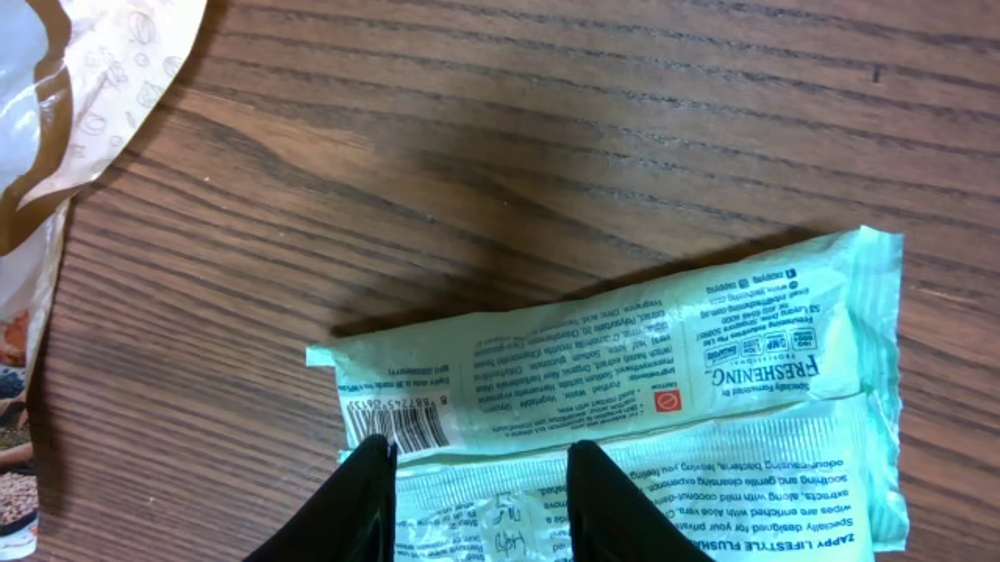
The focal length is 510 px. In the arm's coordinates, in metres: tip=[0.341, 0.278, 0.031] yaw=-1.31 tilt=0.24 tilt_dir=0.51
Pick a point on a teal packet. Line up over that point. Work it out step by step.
Teal packet: at (747, 336)
Going straight down, the gripper lands at: (500, 415)
Gap right in the picture: about 0.052 m
Gap up in the picture: about 0.020 m
Picture right, in the arm's axes = (cos(yaw), sin(yaw)) = (cos(-1.31), sin(-1.31)) = (0.258, -0.966)
Picture up, in the arm's axes = (-sin(yaw), cos(yaw)) = (0.966, 0.258)
Move = gap right * picture right + gap up * picture up = 0.052 * (0.258, -0.966) + 0.020 * (0.966, 0.258) = (0.033, -0.045) m
Target = tip + move = (0.341, 0.278) + (0.033, -0.045) = (0.374, 0.233) m
Distance to move = sqrt(0.033^2 + (-0.045)^2) = 0.056 m
Lined up already (within 0.02 m)? 0.056 >= 0.02, so no
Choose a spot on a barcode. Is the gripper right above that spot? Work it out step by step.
Barcode: at (411, 428)
Going straight down, the gripper lands at: (500, 415)
Gap right in the picture: about -0.021 m
Gap up in the picture: about -0.005 m
Picture right, in the arm's axes = (cos(yaw), sin(yaw)) = (cos(-1.31), sin(-1.31)) = (0.258, -0.966)
Picture up, in the arm's axes = (-sin(yaw), cos(yaw)) = (0.966, 0.258)
Move = gap right * picture right + gap up * picture up = -0.021 * (0.258, -0.966) + (-0.005) * (0.966, 0.258) = (-0.010, 0.019) m
Target = tip + move = (0.341, 0.278) + (-0.010, 0.019) = (0.331, 0.297) m
Distance to move = sqrt((-0.010)^2 + 0.019^2) = 0.021 m
Lined up (within 0.02 m)? 0.021 >= 0.02, so no
